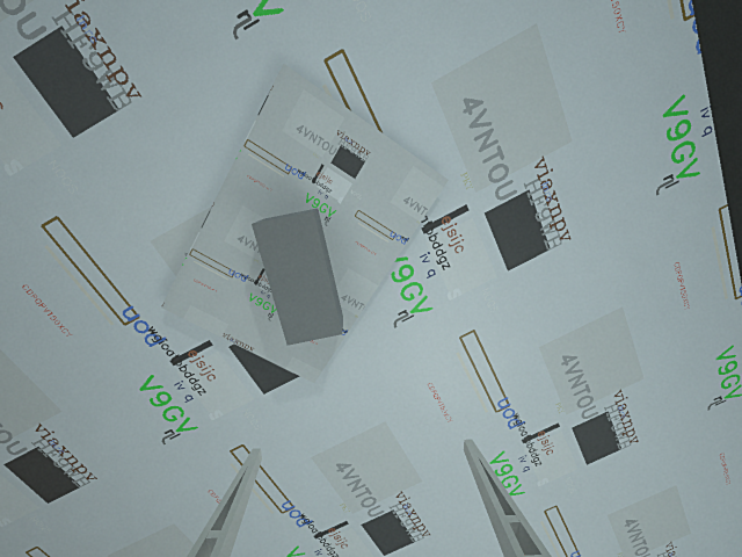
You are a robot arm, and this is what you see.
closest to fingertips between the block and the book = The block
closest to fingertips between point x=480, y=425 and point x=347, y=385 = Point x=347, y=385
point x=335, y=117 from fingertips, gripper axes = 14 mm to the left, 122 mm up and 132 mm forward
